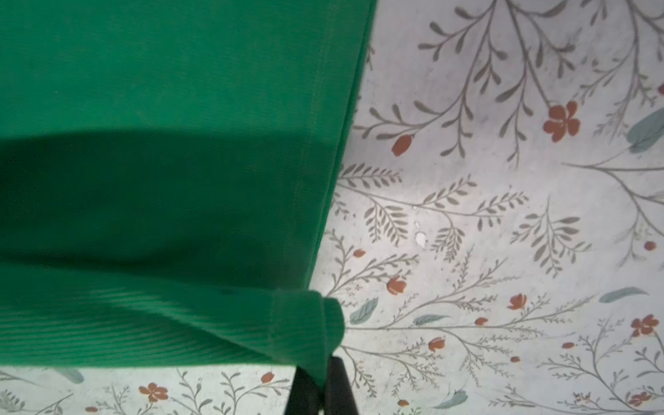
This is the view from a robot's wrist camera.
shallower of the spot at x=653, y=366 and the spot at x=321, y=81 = spot at x=321, y=81
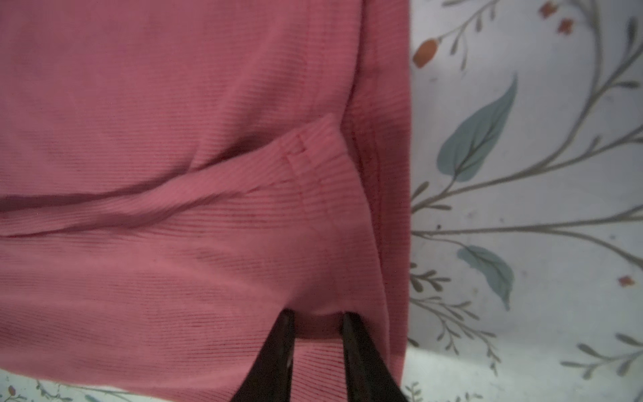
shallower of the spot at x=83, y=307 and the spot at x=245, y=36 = spot at x=245, y=36
